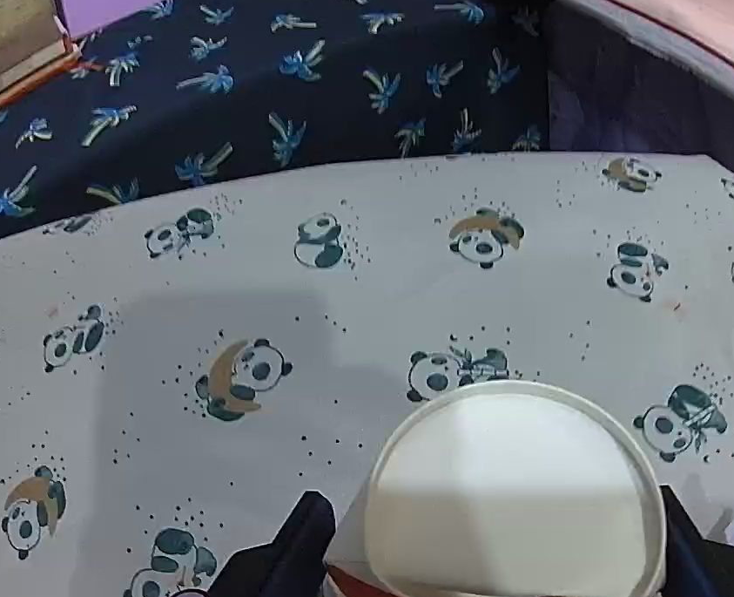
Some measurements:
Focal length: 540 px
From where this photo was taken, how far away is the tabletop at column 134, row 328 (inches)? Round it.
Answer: Approx. 8 inches.
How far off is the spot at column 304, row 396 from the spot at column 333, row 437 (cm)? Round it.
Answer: Approx. 2 centimeters.
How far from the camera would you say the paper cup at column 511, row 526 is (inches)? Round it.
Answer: Approx. 3 inches.
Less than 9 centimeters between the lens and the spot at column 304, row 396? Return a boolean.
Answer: False
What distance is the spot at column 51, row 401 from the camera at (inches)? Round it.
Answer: Approx. 8 inches.
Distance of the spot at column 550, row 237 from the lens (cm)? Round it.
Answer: Approx. 23 centimeters.
